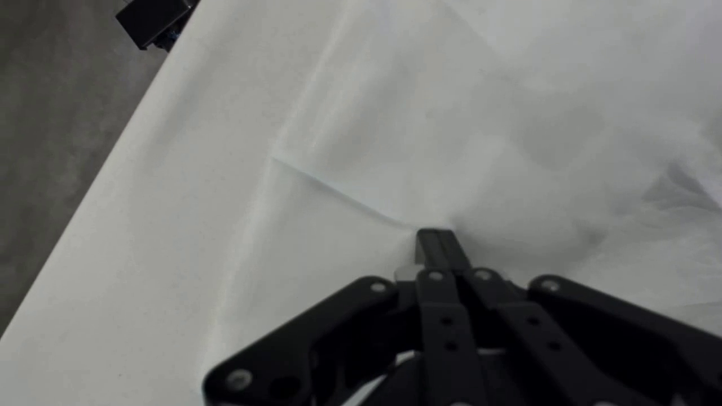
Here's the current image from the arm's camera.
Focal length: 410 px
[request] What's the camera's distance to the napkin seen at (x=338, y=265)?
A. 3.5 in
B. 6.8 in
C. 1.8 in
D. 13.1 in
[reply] B
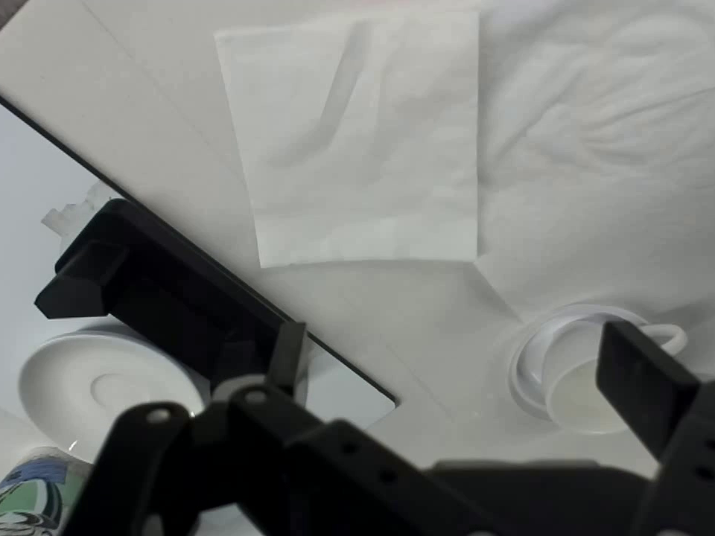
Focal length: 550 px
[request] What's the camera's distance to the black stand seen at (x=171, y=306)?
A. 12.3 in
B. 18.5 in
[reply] A
